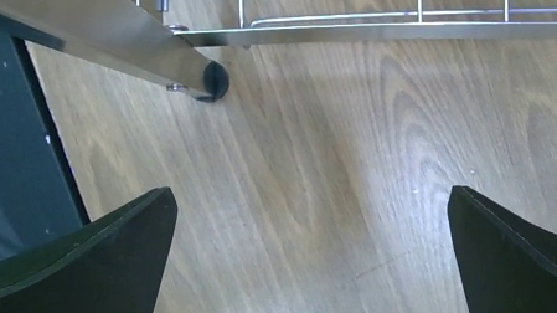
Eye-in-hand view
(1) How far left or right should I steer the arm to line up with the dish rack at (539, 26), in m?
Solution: right by 0.095 m
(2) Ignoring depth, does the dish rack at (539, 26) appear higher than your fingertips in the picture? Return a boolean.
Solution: true
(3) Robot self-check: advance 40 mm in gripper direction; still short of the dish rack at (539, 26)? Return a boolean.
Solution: true
